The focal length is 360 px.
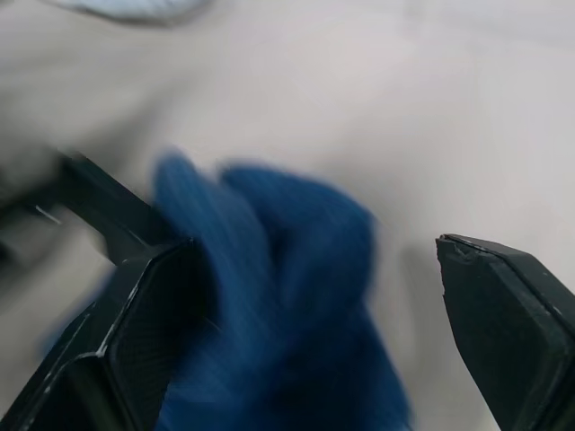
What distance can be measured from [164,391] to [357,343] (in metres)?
0.049

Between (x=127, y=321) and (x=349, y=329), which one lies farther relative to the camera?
(x=349, y=329)

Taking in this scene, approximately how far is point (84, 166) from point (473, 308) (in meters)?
0.117

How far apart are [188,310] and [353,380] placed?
4.5cm

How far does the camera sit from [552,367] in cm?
5.7

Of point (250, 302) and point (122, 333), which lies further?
point (250, 302)

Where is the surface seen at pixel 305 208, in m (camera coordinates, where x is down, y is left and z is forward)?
(-0.002, -0.006, 0.103)

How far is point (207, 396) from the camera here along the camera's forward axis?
0.261ft

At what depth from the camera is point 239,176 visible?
0.112 metres

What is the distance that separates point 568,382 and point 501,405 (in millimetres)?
15

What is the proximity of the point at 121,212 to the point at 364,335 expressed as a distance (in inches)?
3.02

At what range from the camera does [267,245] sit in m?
0.092

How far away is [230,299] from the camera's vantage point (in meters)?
0.082

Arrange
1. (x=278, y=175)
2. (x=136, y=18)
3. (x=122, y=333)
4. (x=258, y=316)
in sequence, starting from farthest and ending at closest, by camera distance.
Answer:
1. (x=136, y=18)
2. (x=278, y=175)
3. (x=258, y=316)
4. (x=122, y=333)

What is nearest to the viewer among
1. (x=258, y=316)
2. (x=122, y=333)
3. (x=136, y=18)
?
(x=122, y=333)

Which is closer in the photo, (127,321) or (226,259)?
(127,321)

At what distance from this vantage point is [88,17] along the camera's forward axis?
0.259 metres

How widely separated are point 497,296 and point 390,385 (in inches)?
1.49

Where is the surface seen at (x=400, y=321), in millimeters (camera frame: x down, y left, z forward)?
(31, -35, 105)

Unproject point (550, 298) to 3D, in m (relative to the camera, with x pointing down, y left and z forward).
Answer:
(0.015, -0.048, 0.063)

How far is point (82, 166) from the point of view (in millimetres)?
111

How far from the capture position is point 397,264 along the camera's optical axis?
11.8 centimetres

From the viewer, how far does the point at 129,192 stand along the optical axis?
10.8 cm
